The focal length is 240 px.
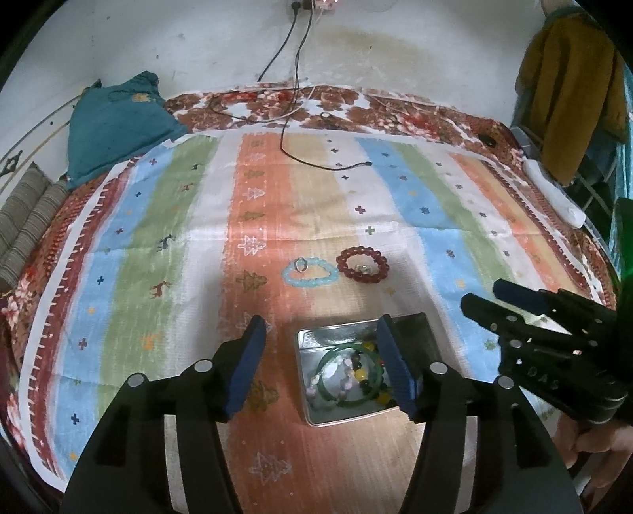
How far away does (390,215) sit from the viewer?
0.43 metres

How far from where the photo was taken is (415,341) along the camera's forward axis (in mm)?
242

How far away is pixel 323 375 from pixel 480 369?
0.22 meters

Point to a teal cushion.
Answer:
(115, 123)

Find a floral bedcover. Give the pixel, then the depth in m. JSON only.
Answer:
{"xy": [344, 107], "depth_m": 0.752}

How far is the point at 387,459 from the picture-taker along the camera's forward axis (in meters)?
0.19

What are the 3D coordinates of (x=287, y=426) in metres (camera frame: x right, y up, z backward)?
(-0.034, -0.169, -0.206)

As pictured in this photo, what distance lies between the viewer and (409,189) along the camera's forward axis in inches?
19.64

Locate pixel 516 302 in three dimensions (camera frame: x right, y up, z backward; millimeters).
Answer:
(162, -35, -151)

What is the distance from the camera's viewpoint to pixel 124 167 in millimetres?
448

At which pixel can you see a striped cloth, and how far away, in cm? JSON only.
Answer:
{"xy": [198, 245], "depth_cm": 33.5}

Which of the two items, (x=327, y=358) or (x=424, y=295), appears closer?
(x=327, y=358)

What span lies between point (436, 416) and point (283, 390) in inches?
8.45

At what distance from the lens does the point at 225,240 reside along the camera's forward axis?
0.35m

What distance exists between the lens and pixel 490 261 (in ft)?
1.30

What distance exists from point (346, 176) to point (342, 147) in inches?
5.55

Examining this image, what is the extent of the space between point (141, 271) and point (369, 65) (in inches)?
40.96

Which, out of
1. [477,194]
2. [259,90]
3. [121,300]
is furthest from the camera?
[259,90]

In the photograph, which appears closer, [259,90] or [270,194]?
[270,194]

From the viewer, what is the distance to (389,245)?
384 mm
